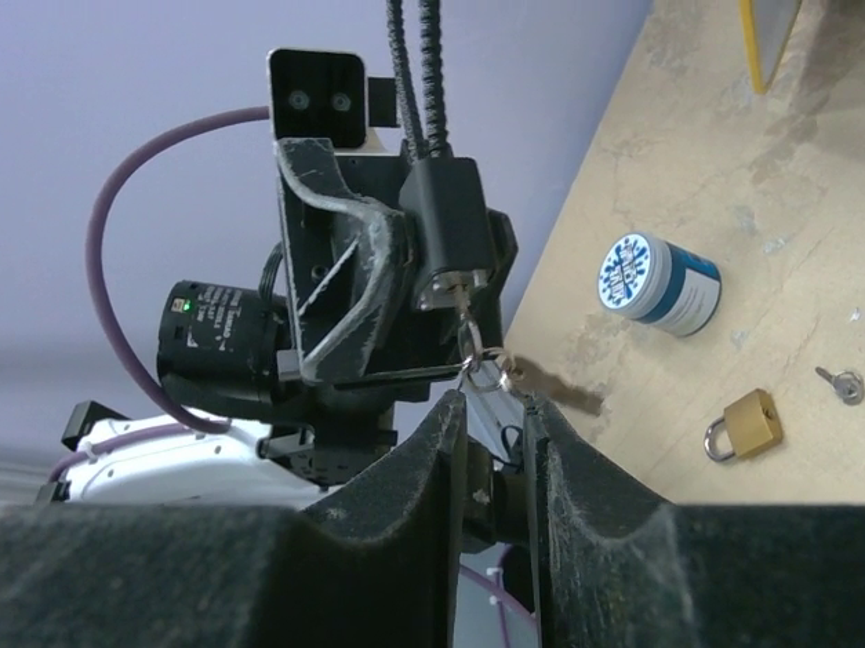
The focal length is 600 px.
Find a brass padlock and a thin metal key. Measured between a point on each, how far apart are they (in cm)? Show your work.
Brass padlock: pixel (751, 423), depth ≈ 38.3 cm
Thin metal key: pixel (844, 382), depth ≈ 34.6 cm
Gap across the image ≈ 4.9 cm
Depth gap = 38.3 - 34.6 = 3.7 cm
Distance = √(gap across the image² + depth gap²) = √(4.9² + 3.7²) = 6.1 cm
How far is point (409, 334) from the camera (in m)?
0.208
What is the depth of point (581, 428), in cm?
56.5
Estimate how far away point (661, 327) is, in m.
0.459
